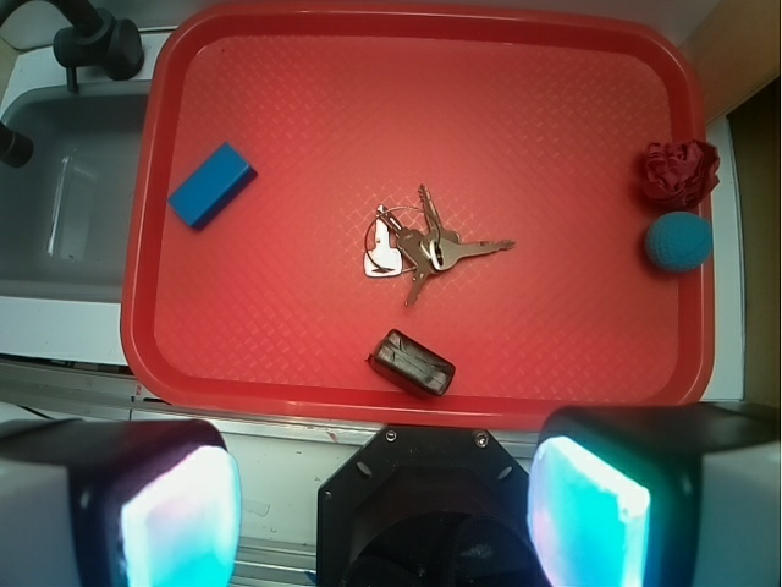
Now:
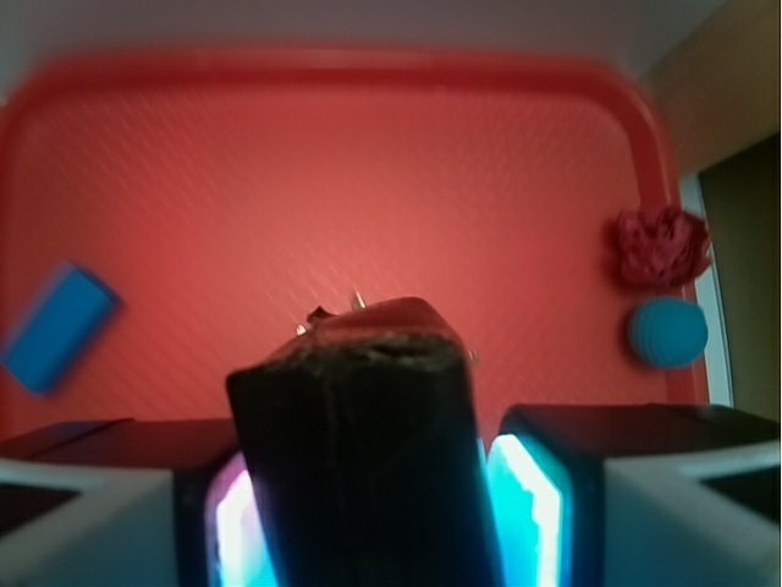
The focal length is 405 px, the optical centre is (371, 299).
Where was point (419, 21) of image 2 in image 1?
out of view
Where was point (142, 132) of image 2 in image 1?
[279, 57]
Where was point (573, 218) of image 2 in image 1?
[609, 147]
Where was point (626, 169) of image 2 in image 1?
[661, 114]
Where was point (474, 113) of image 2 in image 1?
[534, 59]
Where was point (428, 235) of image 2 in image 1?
[485, 147]
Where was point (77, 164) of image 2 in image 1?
[231, 76]
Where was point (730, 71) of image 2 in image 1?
[740, 30]
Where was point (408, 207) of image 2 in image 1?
[472, 125]
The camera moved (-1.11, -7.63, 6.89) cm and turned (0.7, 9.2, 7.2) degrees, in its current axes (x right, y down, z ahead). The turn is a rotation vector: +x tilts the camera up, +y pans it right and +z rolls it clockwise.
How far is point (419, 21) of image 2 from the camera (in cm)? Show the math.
Same point in image 1: out of view, so can't triangulate
Estimated depth ≈ 23.1 cm
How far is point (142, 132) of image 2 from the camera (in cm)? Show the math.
Same point in image 1: (279, 57)
Lens distortion: too large to triangulate
Estimated depth ≈ 22.3 cm
